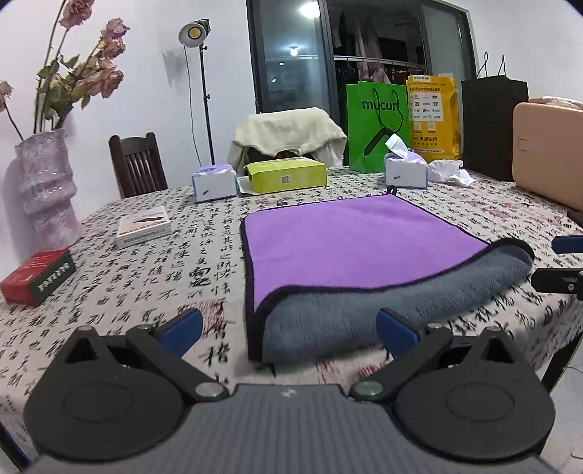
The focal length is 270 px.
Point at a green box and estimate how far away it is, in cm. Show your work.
Location: (294, 173)
Endpoints: (249, 179), (325, 169)
Apparent size = sqrt((325 - 249)**2 + (179 - 169)**2) = 77 px
Actual size ~ 17.5 cm
Distance from the camera = focal length * actual size / apparent size = 270 * 17.5 / 77 = 61.4 cm
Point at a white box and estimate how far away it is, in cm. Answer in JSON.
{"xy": [213, 183], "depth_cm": 58.0}
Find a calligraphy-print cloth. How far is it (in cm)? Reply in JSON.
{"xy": [118, 290], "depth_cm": 26.7}
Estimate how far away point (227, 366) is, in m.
0.17
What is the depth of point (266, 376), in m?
0.16
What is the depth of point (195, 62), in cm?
152.2
